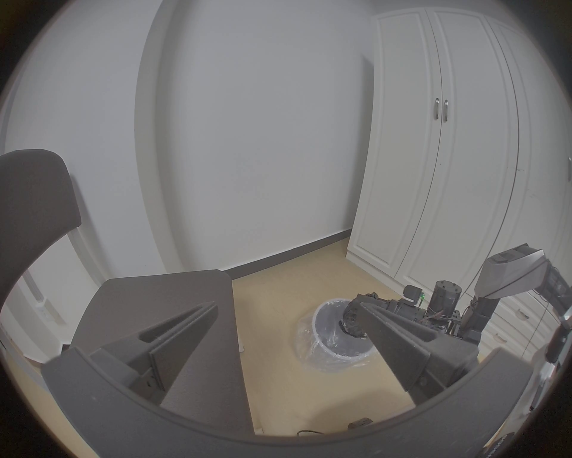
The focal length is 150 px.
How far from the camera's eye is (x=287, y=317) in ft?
2.27

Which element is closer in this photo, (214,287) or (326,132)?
(214,287)

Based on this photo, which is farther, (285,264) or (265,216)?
(285,264)

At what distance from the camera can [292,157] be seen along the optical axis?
789mm

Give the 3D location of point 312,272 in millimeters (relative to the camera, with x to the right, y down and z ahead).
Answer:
(171, 290, 1008)

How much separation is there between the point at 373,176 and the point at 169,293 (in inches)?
41.58

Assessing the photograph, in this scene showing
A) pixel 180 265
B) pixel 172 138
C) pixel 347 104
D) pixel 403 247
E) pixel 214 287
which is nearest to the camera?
pixel 214 287

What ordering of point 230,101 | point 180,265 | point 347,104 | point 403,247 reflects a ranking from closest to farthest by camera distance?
point 230,101, point 180,265, point 403,247, point 347,104

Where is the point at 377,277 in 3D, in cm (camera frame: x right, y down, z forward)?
(62.6, 33.0, 94.1)

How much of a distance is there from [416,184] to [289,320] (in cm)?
94.1

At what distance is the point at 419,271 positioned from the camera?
677mm

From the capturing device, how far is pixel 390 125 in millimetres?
642

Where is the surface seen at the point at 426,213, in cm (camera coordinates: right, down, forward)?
(70.9, -8.4, 60.7)

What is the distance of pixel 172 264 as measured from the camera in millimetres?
474

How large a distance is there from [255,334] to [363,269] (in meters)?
0.84

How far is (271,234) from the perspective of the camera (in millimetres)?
927

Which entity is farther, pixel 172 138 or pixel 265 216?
pixel 265 216

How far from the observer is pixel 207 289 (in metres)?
0.29

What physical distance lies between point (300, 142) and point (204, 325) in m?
0.89

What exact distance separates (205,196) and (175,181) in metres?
0.14

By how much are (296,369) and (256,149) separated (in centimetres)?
96.5

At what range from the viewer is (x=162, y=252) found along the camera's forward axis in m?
0.39

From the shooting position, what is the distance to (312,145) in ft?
2.70
